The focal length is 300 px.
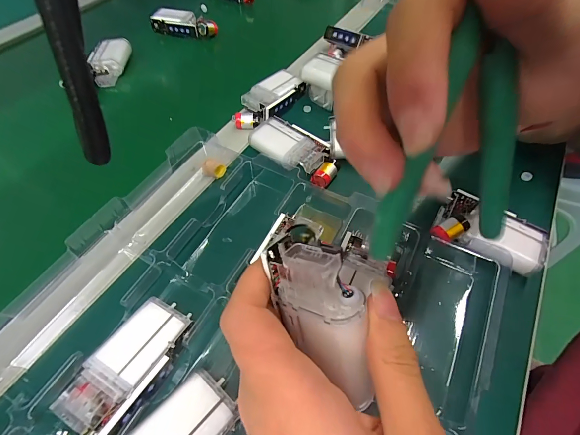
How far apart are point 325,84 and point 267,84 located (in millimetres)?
67

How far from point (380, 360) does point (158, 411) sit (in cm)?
13.4

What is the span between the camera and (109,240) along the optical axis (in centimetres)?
28.3

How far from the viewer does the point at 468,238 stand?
0.24 m

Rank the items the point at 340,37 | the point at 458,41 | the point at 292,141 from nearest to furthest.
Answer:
1. the point at 458,41
2. the point at 292,141
3. the point at 340,37

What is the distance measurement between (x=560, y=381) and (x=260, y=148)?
1.090 feet

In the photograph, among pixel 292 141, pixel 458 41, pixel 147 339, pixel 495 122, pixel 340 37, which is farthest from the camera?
pixel 340 37

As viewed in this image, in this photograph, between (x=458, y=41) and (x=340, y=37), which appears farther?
(x=340, y=37)

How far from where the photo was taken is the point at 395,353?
4.67 inches

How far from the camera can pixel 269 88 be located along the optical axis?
0.35 m

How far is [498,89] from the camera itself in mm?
113

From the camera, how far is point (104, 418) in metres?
0.17

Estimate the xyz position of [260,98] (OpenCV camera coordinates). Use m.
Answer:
(-0.033, -0.133, 0.339)

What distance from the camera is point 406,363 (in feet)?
0.38

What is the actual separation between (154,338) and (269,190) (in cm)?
15.7

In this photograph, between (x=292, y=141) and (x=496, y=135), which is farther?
(x=292, y=141)

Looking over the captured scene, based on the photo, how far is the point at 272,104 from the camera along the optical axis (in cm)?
33.3

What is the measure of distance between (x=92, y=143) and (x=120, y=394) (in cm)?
15.5

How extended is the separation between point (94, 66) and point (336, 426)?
1.616 ft

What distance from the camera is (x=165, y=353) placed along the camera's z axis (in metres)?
0.19

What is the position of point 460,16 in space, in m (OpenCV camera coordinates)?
(0.052, -0.061, 0.092)

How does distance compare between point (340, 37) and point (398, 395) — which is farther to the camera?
point (340, 37)

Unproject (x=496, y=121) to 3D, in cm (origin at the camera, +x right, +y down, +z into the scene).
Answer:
(8.2, -3.8, 12.0)
